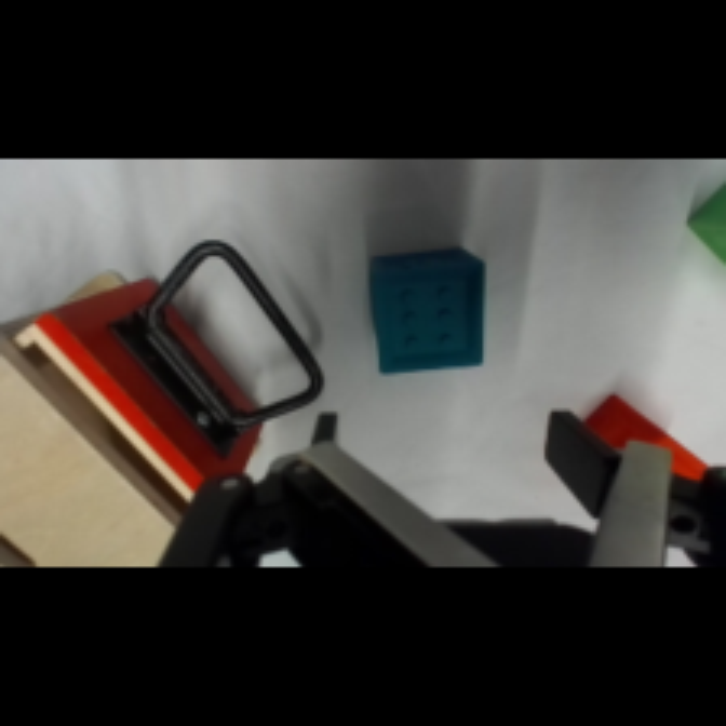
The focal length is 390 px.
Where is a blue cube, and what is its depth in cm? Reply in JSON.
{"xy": [429, 309], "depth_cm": 20.1}
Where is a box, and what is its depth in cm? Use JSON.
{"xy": [72, 445], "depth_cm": 16.5}
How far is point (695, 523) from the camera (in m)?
0.098
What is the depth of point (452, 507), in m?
0.304
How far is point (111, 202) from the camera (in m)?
0.226
